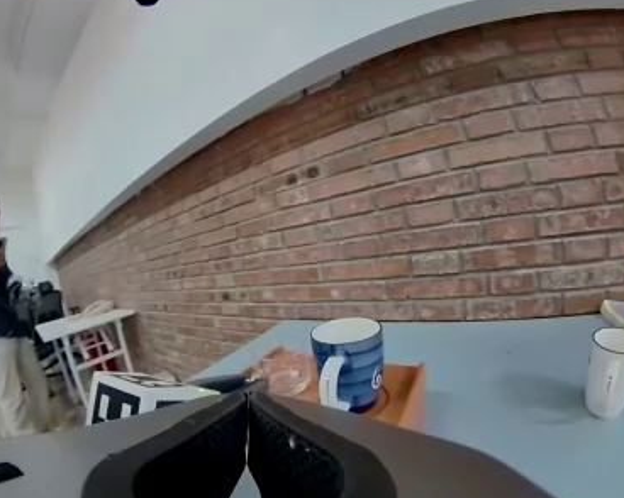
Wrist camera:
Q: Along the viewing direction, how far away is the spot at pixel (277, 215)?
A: 80.1 cm
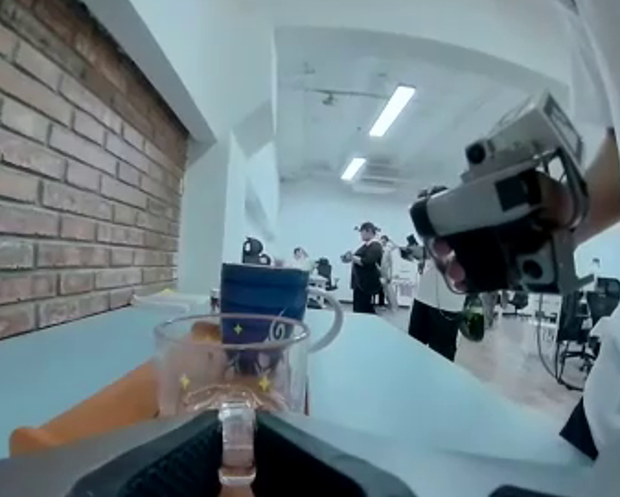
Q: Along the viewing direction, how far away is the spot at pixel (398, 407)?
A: 33.4 cm
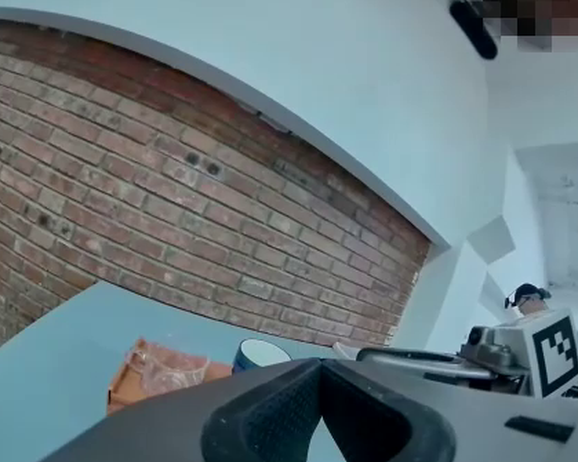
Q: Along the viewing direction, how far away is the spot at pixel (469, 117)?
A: 88.8 cm
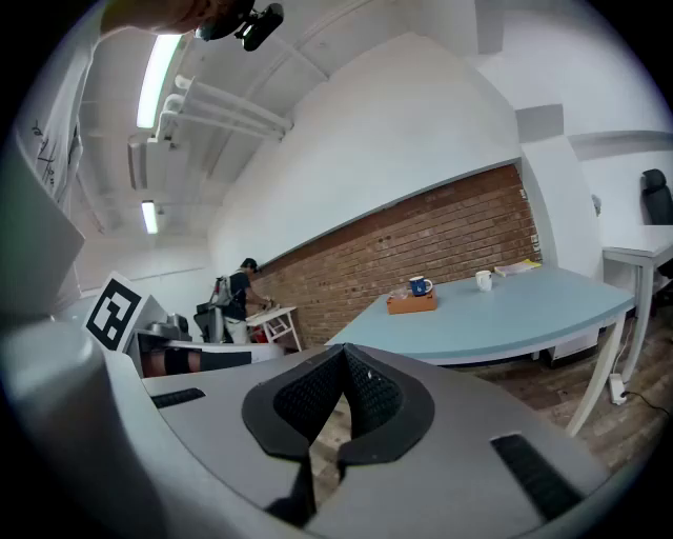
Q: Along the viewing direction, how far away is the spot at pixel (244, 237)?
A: 225.6 cm
